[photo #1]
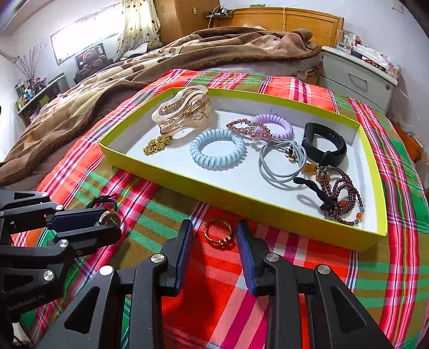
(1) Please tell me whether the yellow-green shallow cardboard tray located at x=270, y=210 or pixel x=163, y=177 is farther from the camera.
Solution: Pixel x=163, y=177.
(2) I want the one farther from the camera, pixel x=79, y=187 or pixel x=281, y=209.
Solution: Pixel x=79, y=187.
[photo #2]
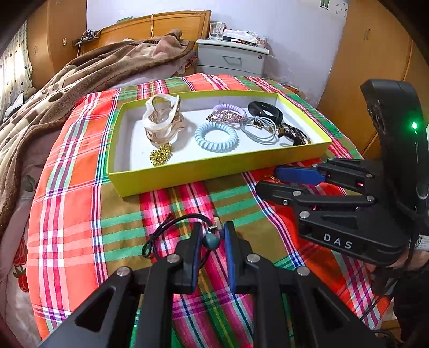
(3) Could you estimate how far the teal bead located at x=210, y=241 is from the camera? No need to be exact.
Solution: 11 cm.
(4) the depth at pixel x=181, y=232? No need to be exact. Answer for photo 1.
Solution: 10 cm.
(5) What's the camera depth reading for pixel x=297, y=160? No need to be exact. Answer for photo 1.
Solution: 16 cm.
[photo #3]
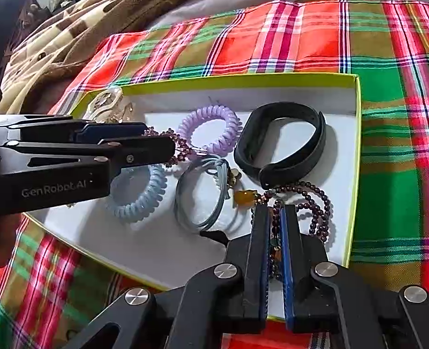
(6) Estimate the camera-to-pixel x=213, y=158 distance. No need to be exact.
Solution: 20 cm.
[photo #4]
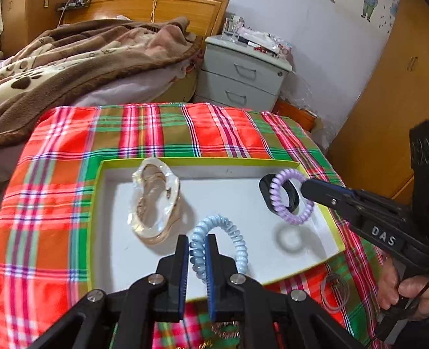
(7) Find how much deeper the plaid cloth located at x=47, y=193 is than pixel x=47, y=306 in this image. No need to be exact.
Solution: 8 cm.
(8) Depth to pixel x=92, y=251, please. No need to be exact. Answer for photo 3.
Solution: 20 cm.
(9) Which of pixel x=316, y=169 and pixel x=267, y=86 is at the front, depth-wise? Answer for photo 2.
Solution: Pixel x=316, y=169.
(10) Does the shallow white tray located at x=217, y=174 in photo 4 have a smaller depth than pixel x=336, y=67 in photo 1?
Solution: Yes.
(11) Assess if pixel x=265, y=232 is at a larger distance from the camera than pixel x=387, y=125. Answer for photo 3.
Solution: No.
